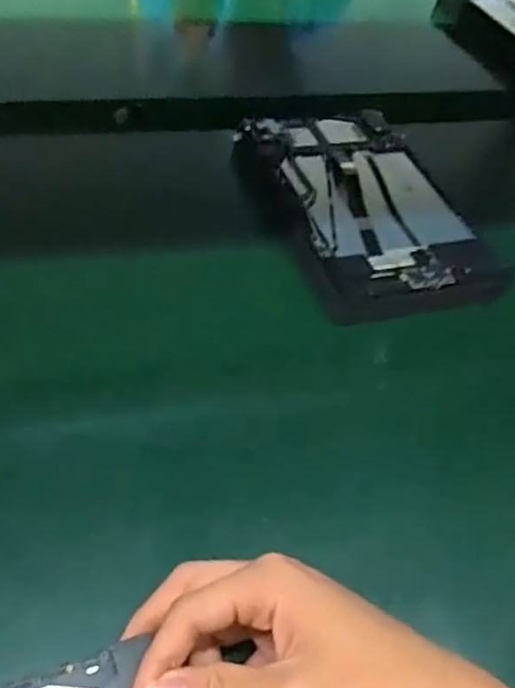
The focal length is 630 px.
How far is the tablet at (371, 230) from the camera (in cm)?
54.9
